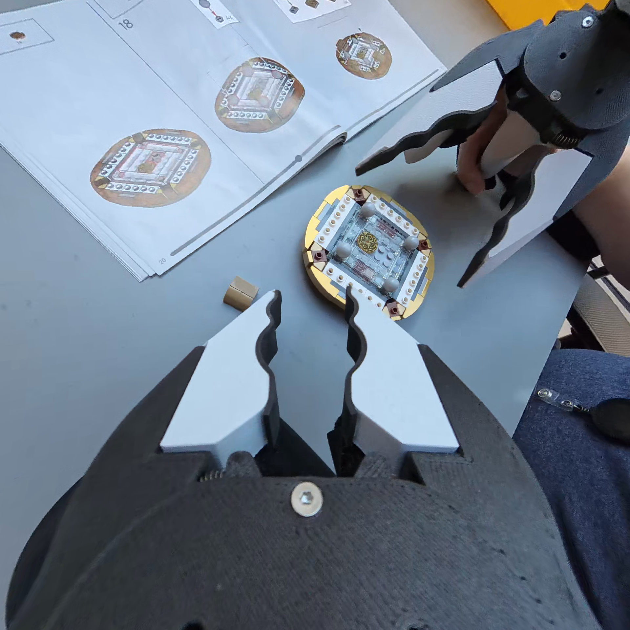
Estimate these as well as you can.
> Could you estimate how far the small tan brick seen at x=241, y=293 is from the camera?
That's 159 millimetres.
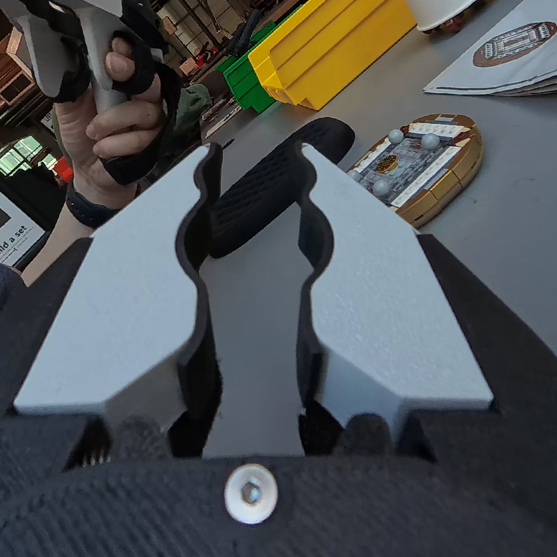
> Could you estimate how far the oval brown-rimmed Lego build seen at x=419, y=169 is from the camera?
That's 257 millimetres.
